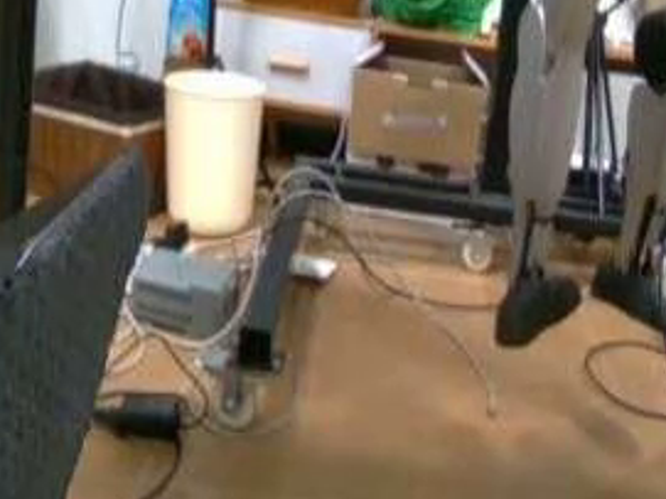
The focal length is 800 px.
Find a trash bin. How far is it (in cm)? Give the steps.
Position in the image: (215, 106)
Opposite edges: (168, 152), (256, 152)
Apparent span = 256 - 168 = 88 px
Actual span ~ 21.4 cm
Distance = focal length * actual span / apparent span = 800 * 21.4 / 88 = 194.5 cm
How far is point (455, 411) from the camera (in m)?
1.449
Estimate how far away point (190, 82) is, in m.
1.968
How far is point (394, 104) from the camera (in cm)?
222.1
